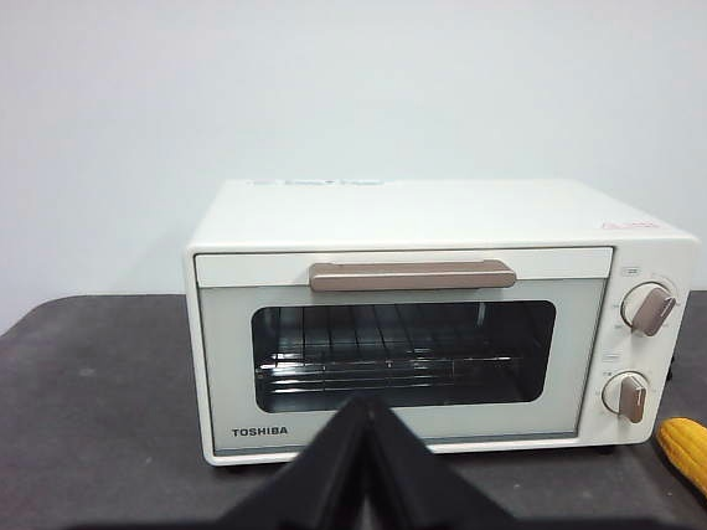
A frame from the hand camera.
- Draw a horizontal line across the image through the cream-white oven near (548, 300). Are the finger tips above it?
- No.
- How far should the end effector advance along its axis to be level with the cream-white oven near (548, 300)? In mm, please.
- That'd be 276 mm.
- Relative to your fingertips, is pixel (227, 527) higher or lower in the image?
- Pixel (227, 527) is lower in the image.
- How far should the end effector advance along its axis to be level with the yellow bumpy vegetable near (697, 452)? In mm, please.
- That'd be 275 mm.
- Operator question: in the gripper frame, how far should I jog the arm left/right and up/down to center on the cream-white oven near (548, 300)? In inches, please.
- The sideways and vertical offset from the gripper's axis to the cream-white oven near (548, 300) is 5.2 in to the right and 2.9 in down.
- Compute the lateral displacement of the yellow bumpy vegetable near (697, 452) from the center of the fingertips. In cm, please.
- For the yellow bumpy vegetable near (697, 452): 26.5 cm to the right.
